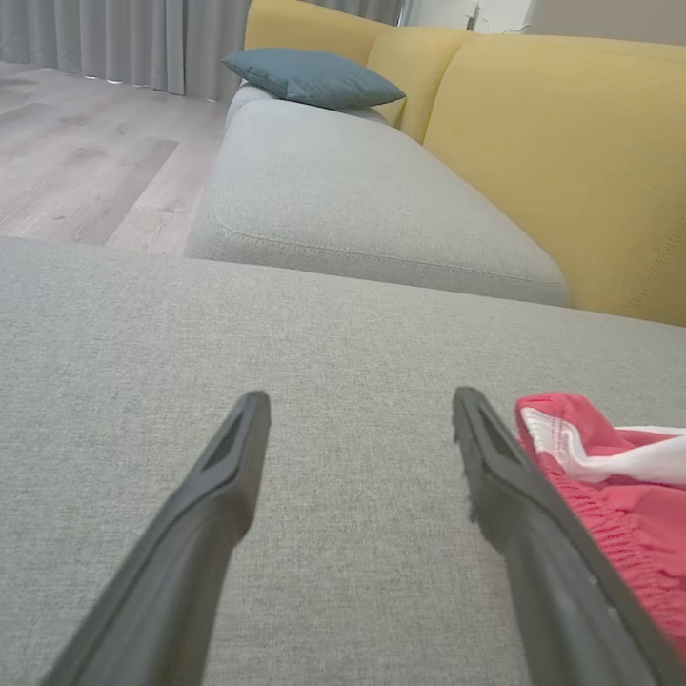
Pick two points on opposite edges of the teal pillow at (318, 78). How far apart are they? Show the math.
Physical size ~ 65.5 cm
Edge pixels: (223, 59), (404, 95)
Size in the image = sqrt((404 - 223)**2 + (95 - 59)**2) = 185 px
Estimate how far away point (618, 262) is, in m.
0.676
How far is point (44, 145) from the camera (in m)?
1.678
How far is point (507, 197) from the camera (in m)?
0.976
